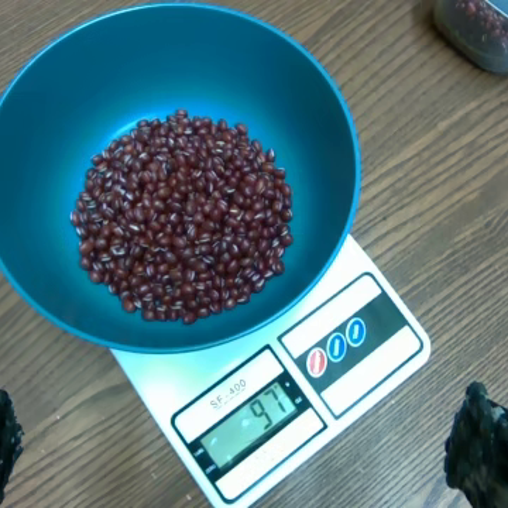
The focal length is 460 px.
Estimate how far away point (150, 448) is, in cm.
26.3
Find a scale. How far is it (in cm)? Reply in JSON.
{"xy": [250, 400], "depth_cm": 25.3}
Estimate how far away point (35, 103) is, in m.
0.223
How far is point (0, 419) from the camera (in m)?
0.089
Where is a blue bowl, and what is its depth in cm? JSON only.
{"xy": [157, 58], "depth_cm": 24.7}
